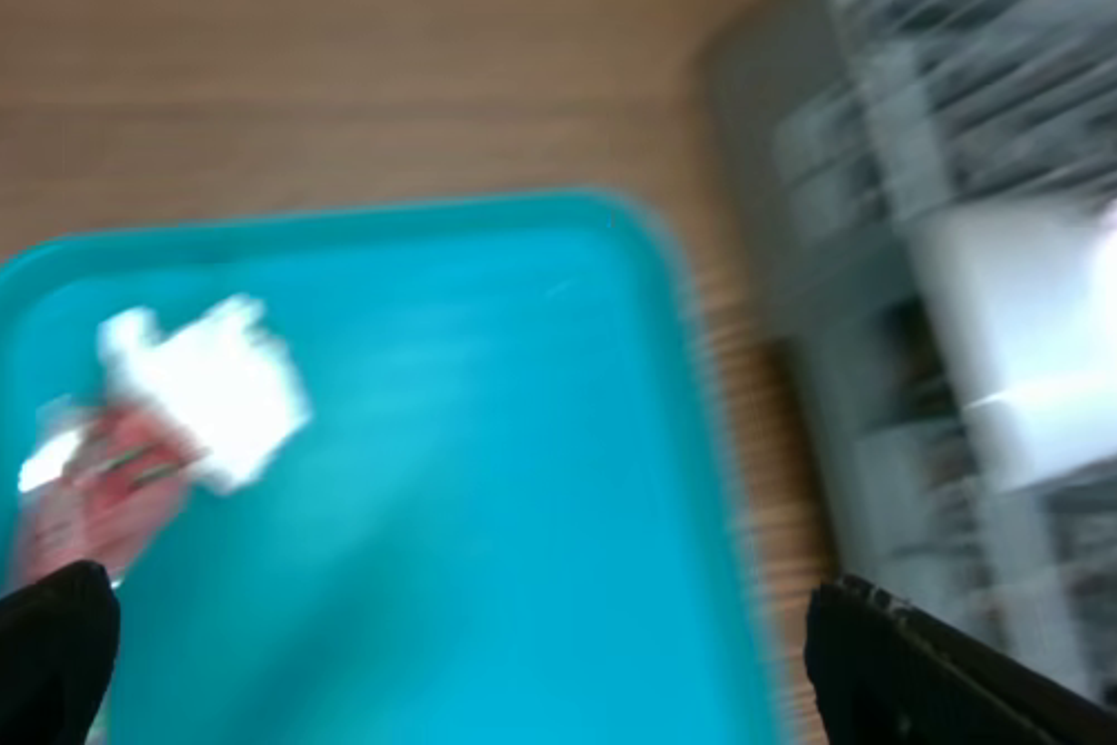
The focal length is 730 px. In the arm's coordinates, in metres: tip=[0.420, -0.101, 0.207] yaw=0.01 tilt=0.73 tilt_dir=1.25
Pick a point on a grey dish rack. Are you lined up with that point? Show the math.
Grey dish rack: at (946, 74)
Spot straight below the gripper: (315, 539)
Gap right in the image ≈ 0.311 m
Gap up in the image ≈ 0.238 m
Image right, in the arm's axes = (cos(yaw), sin(yaw)) = (cos(0.01), sin(0.01)) = (1.000, 0.010)
Image up, in the arm's axes = (-sin(yaw), cos(yaw)) = (-0.010, 1.000)
Move = gap right * image right + gap up * image up = 0.311 * (1.000, 0.010) + 0.238 * (-0.010, 1.000) = (0.309, 0.241) m
New position = tip + move = (0.420, -0.101) + (0.309, 0.241) = (0.729, 0.140) m
Distance to move = sqrt(0.309^2 + 0.241^2) = 0.392 m
Lined up (within 0.02 m)? 0.392 >= 0.02, so no
